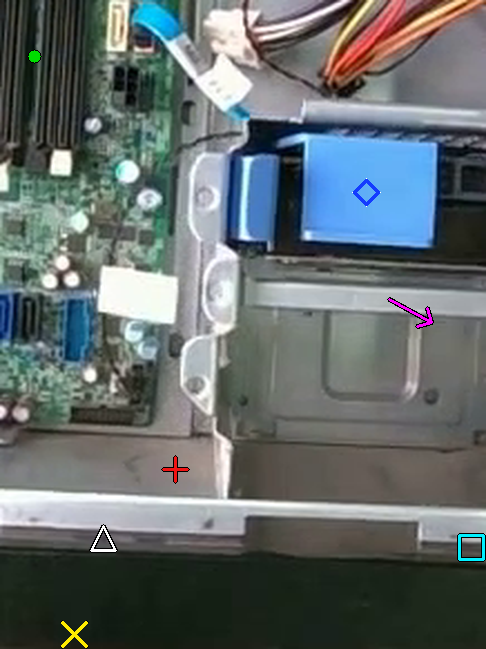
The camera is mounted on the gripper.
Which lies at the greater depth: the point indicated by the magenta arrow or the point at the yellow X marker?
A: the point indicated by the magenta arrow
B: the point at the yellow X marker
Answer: A
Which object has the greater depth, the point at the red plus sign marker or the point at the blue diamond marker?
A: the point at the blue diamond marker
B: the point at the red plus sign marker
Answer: B
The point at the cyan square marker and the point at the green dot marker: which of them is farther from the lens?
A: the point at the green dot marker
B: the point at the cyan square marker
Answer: A
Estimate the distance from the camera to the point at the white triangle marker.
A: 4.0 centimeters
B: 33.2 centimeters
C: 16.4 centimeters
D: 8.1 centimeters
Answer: C
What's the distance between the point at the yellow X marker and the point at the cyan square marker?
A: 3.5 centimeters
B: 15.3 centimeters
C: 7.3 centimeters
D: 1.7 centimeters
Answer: C
